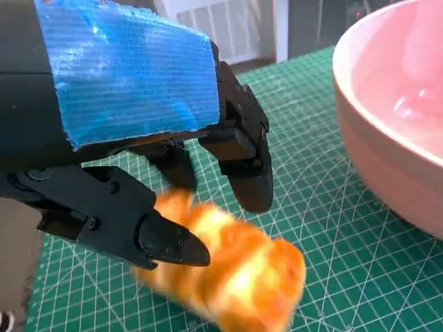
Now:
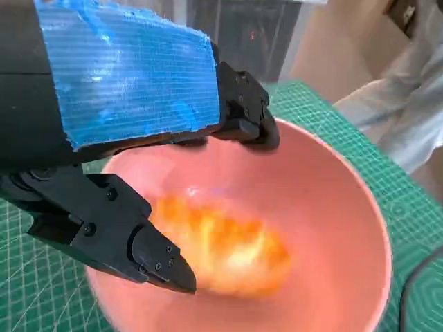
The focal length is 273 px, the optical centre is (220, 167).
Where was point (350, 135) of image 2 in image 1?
out of view
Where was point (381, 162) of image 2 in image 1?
out of view
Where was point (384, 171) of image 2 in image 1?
out of view
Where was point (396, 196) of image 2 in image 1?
out of view
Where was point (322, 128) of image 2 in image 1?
out of view
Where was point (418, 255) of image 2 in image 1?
out of view
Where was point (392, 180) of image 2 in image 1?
out of view
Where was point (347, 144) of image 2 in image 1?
out of view
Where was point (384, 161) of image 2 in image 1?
out of view
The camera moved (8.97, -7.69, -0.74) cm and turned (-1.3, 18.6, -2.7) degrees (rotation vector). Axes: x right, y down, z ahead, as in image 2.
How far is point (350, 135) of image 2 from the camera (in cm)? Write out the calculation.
Match in image 1: out of view, so can't triangulate
Estimated depth ≈ 39.3 cm
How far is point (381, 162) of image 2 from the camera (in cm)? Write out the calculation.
Match in image 1: out of view, so can't triangulate
Estimated depth ≈ 36.3 cm
